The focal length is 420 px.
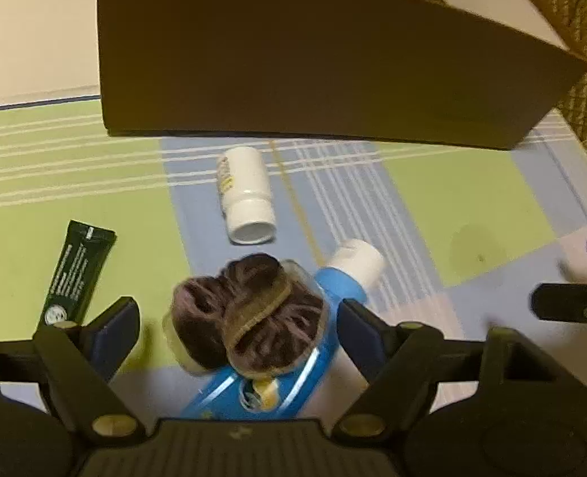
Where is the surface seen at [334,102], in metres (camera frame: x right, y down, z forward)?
(0.026, -0.082, 0.248)

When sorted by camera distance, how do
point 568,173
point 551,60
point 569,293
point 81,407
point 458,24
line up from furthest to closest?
point 568,173 > point 551,60 > point 458,24 > point 569,293 > point 81,407

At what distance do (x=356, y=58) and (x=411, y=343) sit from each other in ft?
0.560

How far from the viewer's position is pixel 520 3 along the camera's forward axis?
0.304 metres

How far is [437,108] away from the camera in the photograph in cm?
27.2

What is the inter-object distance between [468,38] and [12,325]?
288 millimetres

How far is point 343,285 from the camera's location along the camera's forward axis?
0.659ft

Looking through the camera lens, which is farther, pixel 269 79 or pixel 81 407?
pixel 269 79

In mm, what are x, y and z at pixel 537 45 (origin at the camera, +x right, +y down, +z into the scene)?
(165, -120, 222)

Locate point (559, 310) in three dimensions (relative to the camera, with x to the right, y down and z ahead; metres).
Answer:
(0.133, 0.038, 0.178)

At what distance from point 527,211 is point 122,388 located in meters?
0.324

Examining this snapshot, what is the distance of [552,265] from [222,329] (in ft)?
0.912

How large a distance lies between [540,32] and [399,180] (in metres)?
0.200

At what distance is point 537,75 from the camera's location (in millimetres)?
253

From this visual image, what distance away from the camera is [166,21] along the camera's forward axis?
16.8 centimetres

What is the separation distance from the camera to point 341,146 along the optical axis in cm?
28.3

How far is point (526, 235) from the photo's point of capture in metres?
0.304

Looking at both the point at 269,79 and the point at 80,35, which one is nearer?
the point at 269,79

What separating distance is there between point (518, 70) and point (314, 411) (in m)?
0.248

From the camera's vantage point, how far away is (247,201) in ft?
0.699

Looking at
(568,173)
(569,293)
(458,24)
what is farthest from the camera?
(568,173)

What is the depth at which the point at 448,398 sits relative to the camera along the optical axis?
0.706 ft

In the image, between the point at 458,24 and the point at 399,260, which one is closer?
the point at 458,24
